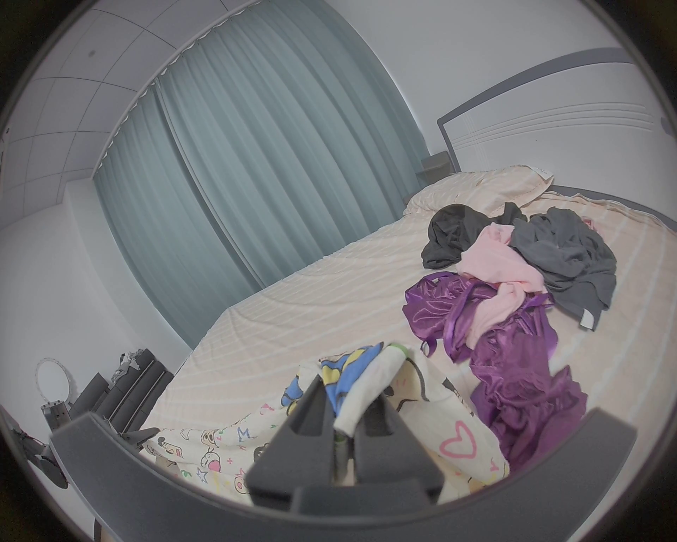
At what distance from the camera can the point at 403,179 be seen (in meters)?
1.328

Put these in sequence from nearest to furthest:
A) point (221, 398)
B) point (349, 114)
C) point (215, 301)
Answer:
1. point (221, 398)
2. point (349, 114)
3. point (215, 301)

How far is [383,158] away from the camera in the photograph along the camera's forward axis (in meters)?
1.246

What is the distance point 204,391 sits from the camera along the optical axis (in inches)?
18.77

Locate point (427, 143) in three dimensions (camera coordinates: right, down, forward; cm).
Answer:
(68.1, -96.6, 112.1)

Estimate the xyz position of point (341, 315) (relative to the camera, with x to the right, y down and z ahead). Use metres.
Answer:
(0.010, 0.126, 0.511)

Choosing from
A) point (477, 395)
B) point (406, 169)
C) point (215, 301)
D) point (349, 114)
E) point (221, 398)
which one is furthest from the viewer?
point (215, 301)

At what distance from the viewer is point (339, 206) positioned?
1316 millimetres

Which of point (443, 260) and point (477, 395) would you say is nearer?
point (477, 395)

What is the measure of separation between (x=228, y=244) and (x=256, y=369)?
1.264 metres

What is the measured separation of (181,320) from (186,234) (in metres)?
1.130

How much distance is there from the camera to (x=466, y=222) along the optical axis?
0.374 m

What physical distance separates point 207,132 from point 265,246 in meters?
1.083

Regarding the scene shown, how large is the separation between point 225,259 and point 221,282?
9.77 inches

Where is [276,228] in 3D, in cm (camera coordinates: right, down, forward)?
(-47.5, -33.1, 136.7)

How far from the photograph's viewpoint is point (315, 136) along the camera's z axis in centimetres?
110.8

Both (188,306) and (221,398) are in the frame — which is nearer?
(221,398)

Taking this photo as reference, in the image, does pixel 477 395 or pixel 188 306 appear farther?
pixel 188 306

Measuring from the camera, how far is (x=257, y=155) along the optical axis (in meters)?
1.151

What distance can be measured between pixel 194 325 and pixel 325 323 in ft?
6.925

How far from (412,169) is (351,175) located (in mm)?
527

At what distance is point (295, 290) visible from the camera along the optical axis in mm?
892

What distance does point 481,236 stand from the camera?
1.109 ft
